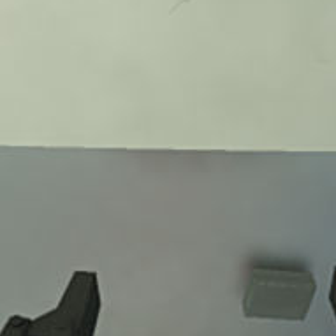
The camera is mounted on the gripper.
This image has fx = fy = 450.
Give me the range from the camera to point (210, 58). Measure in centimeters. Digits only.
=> 22.5
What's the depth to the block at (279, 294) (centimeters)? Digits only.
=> 26.3
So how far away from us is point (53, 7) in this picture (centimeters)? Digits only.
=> 21.8
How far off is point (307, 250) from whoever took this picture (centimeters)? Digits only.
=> 26.8
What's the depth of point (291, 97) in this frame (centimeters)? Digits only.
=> 23.1
